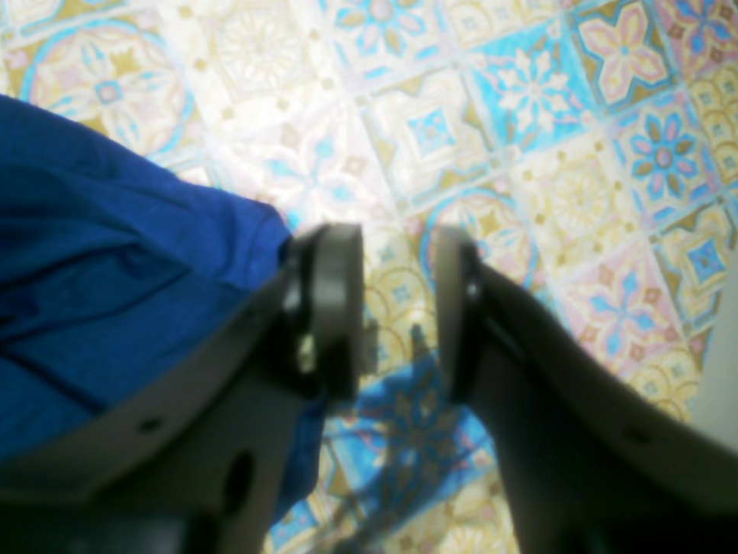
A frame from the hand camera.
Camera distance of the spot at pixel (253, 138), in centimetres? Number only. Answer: 26.5
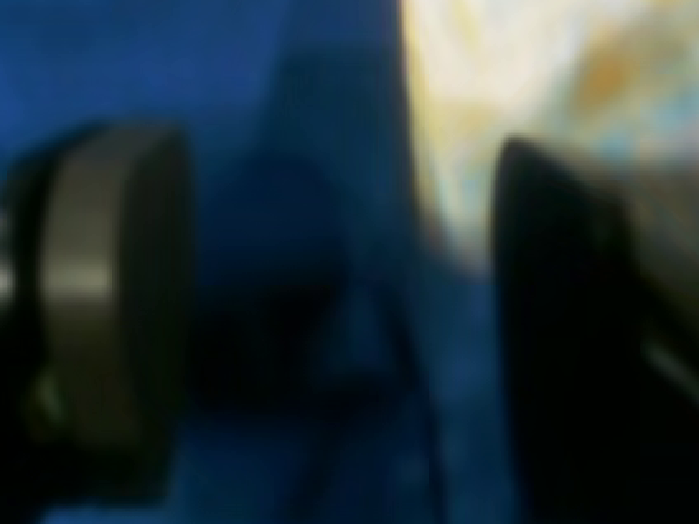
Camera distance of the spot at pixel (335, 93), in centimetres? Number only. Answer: 15.7
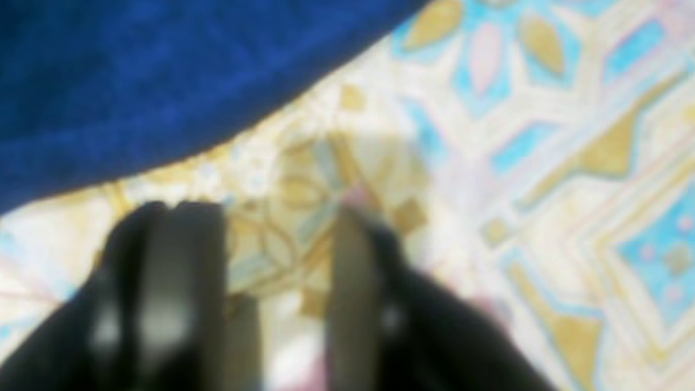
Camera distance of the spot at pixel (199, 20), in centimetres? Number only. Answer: 18.0
